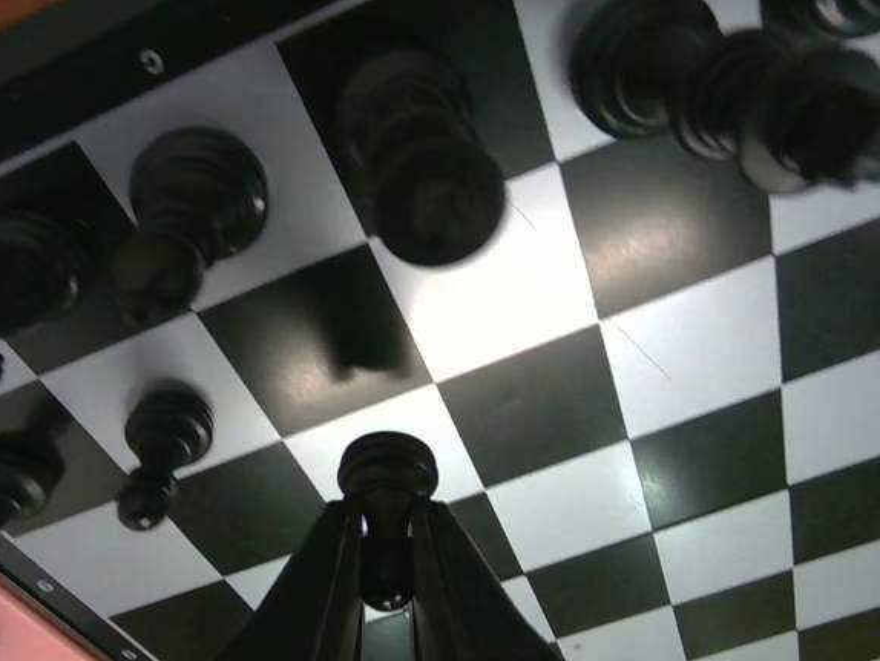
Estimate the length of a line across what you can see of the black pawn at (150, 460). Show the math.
True size ≈ 2.4 cm
Edges: (118, 512), (194, 393)
Size in pixels = √((194 - 118)² + (512 - 393)²) = 141 px
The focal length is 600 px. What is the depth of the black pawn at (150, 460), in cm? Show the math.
Depth = focal length × true size / size in pixels = 600 × 2.4 / 141 = 10.2 cm
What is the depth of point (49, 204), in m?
0.088
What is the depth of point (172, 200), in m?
0.077
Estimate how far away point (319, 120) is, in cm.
8.5
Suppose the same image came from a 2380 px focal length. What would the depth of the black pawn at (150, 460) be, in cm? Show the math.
Depth = focal length × true size / size in pixels = 2380 × 2.4 / 141 = 40.5 cm
